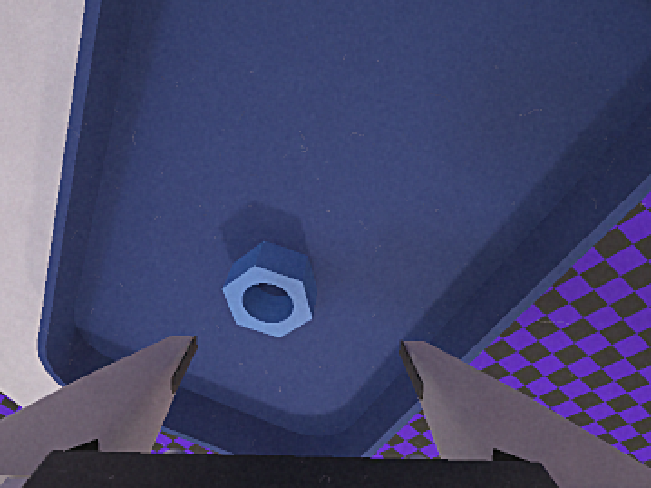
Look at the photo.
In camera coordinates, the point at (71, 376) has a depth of 10.6 inches.
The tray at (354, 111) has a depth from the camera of 7.6 inches.
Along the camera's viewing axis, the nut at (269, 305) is 9.6 inches out.
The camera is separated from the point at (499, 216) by 8.3 inches.
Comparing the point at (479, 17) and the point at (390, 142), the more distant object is the point at (390, 142).
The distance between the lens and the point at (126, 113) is 8.0 inches.
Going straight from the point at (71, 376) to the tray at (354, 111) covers 8.5 inches.
